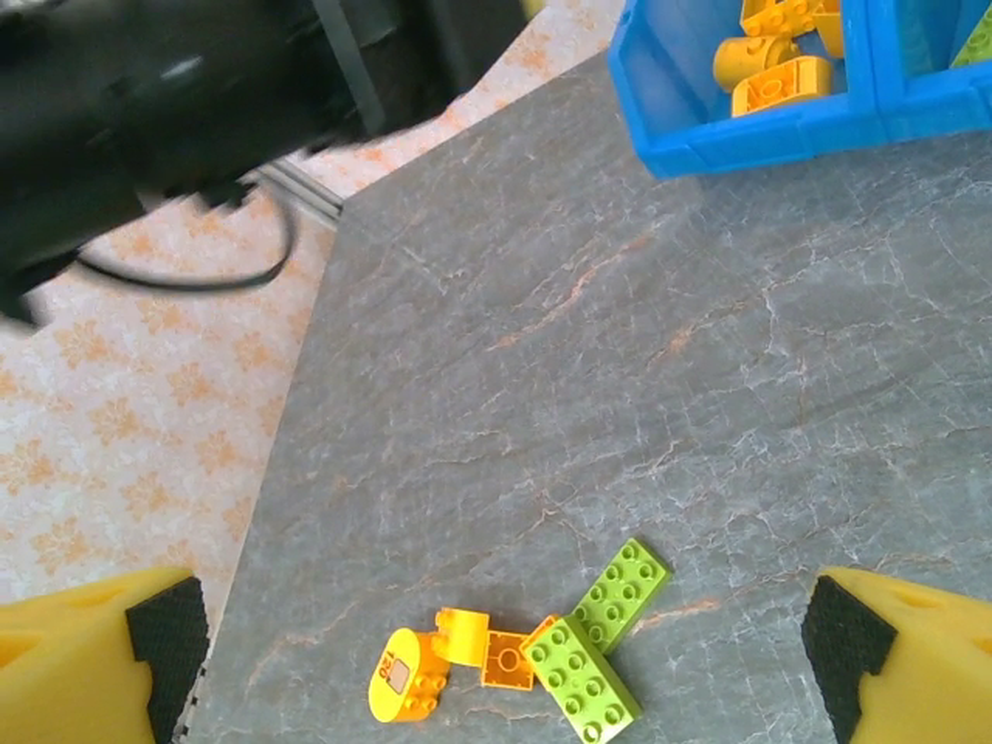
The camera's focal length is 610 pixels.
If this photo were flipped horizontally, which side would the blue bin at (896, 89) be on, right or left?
Left
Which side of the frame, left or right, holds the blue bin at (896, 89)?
Right
